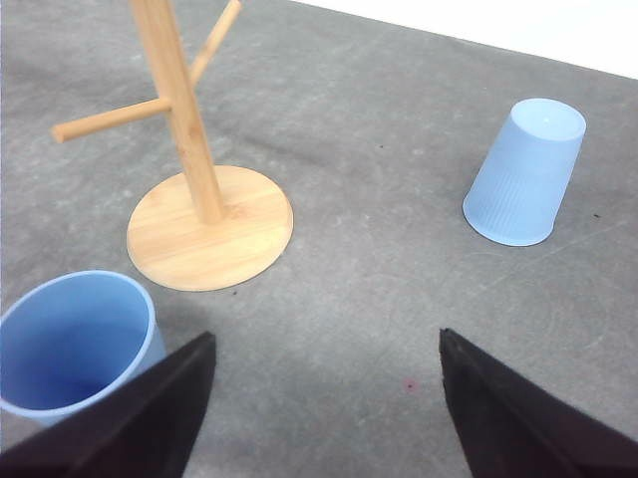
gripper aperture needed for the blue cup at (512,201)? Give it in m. 0.068 m
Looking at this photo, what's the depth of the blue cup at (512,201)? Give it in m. 0.382 m
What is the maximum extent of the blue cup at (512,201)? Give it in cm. 12.5 cm
